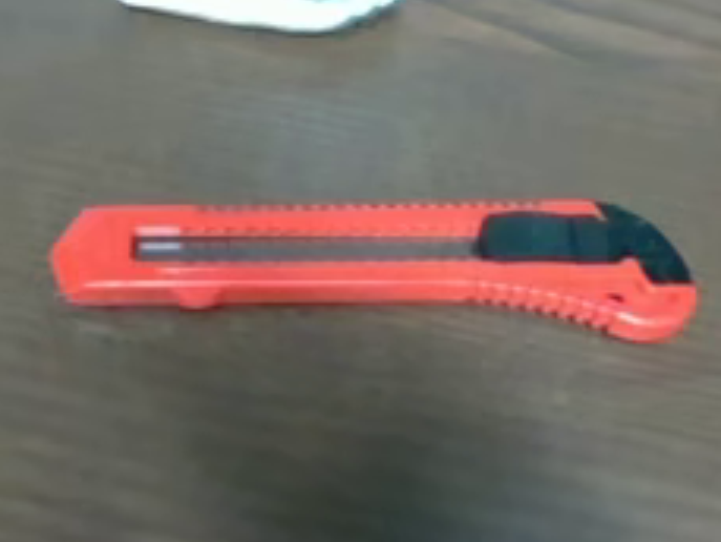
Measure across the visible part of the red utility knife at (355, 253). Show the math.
Actual span ≈ 14.4 cm
Edge pixels: (65, 235), (687, 275)
Apparent span = √((687 − 65)² + (275 − 235)²) = 623 px
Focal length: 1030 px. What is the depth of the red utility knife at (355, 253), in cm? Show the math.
Distance = focal length × actual span / apparent span = 1030 × 14.4 / 623 = 23.8 cm
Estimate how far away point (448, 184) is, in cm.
26.2
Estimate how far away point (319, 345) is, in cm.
23.1
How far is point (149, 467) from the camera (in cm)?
20.9
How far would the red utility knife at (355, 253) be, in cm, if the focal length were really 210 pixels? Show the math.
Distance = focal length × actual span / apparent span = 210 × 14.4 / 623 = 4.9 cm
